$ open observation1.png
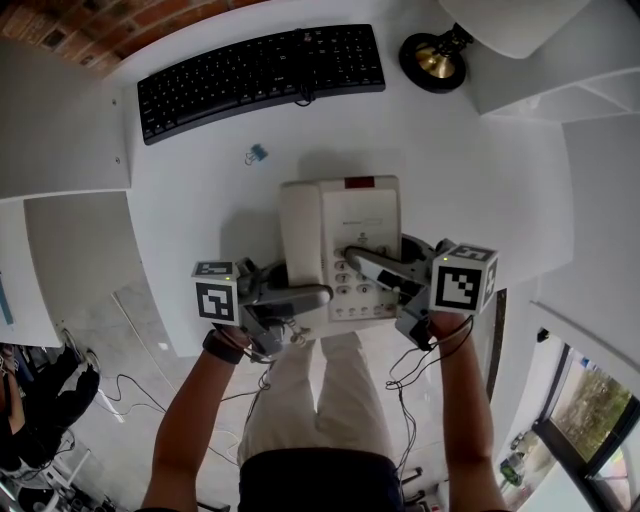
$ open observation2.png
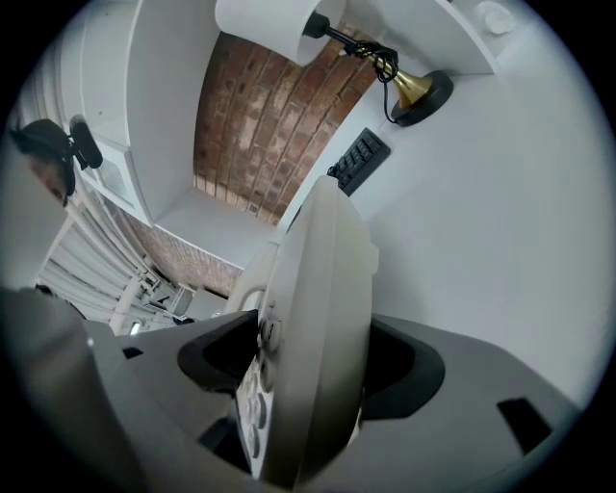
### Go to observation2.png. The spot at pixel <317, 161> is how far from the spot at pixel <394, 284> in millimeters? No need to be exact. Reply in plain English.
A string stretched from the spot at pixel <394, 284> to the spot at pixel <317, 161> would measure 391 mm.

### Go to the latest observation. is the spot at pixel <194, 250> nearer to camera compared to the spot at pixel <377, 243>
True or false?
false

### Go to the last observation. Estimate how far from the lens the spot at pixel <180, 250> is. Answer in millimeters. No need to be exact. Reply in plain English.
From where the picture was taken, the spot at pixel <180, 250> is about 1247 mm away.

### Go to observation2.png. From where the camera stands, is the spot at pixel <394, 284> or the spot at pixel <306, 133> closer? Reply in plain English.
Of the spot at pixel <394, 284> and the spot at pixel <306, 133>, the one in front from the camera's view is the spot at pixel <394, 284>.

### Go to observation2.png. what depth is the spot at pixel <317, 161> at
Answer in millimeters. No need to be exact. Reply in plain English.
The spot at pixel <317, 161> is at a depth of 395 mm.

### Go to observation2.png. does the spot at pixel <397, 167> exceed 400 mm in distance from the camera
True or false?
false

